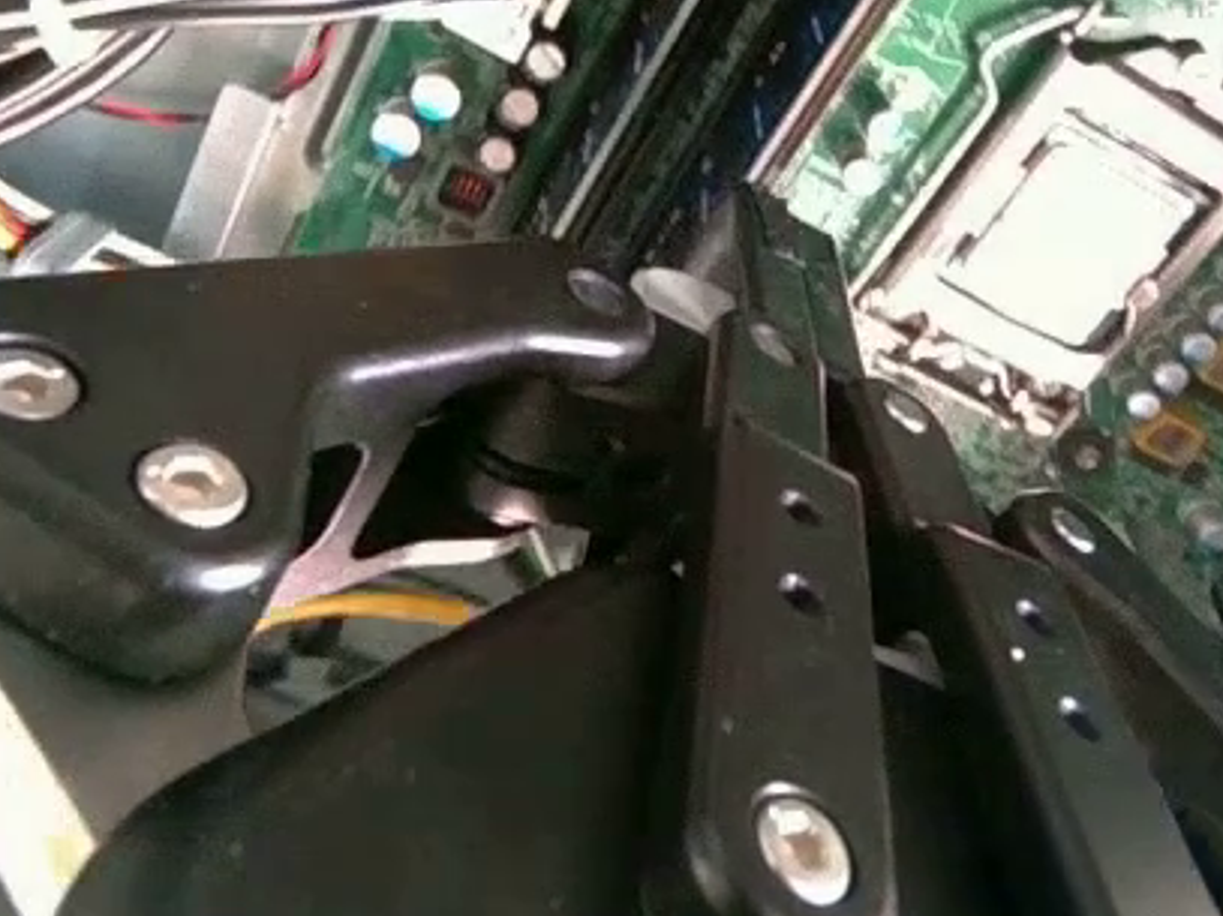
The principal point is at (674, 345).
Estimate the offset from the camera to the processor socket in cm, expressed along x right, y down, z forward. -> (7.0, -2.5, 20.2)
